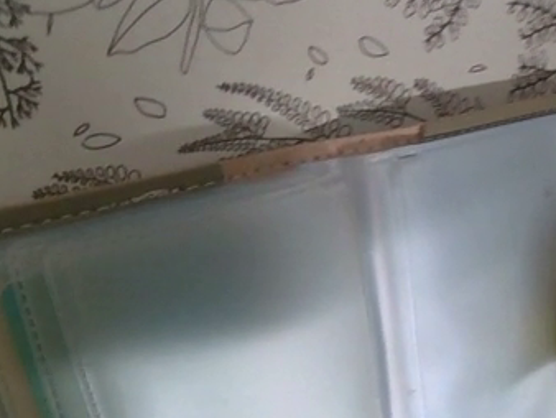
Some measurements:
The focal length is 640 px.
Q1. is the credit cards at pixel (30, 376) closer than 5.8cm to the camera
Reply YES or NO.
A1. NO

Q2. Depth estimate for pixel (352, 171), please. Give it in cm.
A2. 13.5cm

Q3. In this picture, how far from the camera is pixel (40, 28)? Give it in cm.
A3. 10.9cm

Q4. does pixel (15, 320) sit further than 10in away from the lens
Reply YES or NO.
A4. NO

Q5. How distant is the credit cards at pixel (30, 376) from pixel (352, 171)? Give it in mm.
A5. 72mm

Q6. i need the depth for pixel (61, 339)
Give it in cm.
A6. 11.2cm

